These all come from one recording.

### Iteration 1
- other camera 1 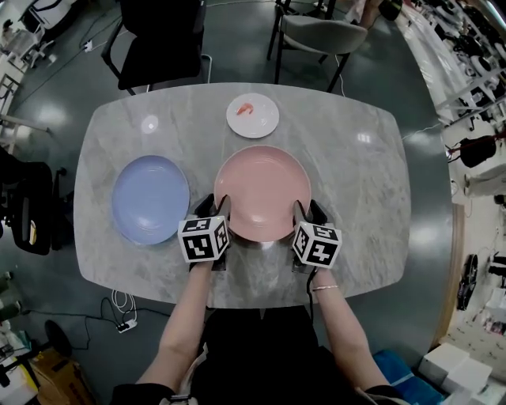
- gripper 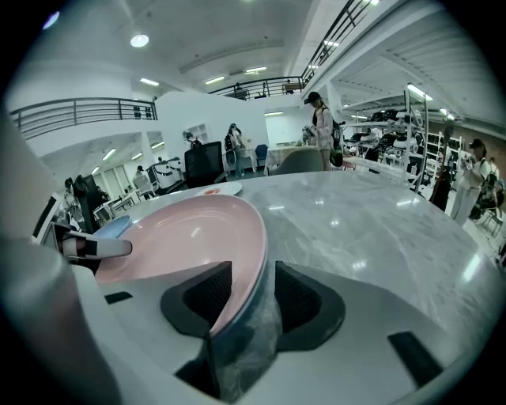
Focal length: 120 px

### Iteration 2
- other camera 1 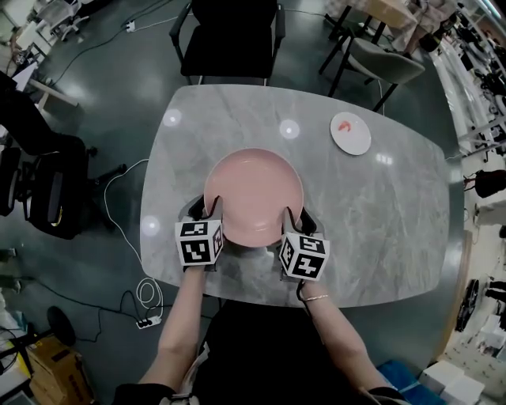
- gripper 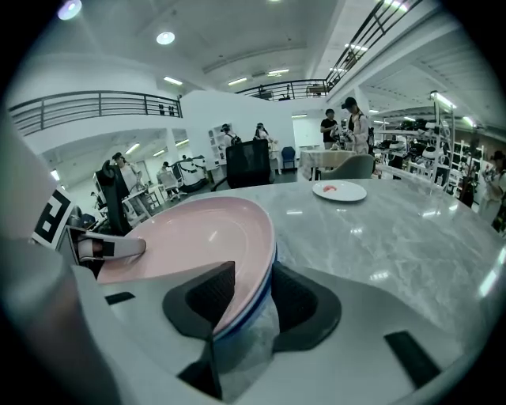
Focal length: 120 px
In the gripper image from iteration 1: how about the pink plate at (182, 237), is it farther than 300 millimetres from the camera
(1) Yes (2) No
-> (2) No
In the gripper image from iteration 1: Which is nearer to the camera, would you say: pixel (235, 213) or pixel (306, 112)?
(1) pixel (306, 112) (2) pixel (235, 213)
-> (2) pixel (235, 213)
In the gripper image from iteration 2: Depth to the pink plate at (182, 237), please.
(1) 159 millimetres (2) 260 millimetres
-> (1) 159 millimetres
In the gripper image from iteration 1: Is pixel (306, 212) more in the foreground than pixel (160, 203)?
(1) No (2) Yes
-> (2) Yes
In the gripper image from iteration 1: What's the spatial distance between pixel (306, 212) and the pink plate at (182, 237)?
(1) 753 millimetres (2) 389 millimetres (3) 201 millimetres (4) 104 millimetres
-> (3) 201 millimetres
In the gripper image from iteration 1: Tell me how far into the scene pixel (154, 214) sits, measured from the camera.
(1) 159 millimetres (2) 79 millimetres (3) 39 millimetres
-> (1) 159 millimetres
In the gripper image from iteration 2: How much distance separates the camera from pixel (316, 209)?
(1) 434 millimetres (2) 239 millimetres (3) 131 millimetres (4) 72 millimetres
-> (2) 239 millimetres
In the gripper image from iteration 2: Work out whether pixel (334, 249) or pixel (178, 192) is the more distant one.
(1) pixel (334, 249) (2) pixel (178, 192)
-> (2) pixel (178, 192)
